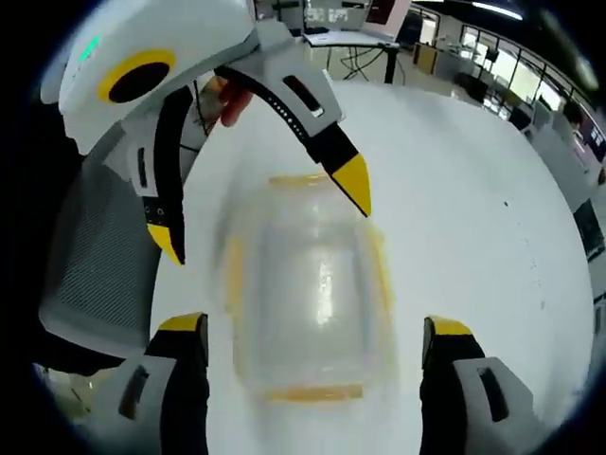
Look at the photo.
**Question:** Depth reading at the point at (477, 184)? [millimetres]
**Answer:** 267

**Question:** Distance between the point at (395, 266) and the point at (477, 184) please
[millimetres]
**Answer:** 253

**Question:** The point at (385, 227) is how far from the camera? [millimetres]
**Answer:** 233

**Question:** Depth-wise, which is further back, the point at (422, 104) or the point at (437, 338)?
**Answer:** point at (422, 104)

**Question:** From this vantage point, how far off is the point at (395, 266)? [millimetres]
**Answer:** 208

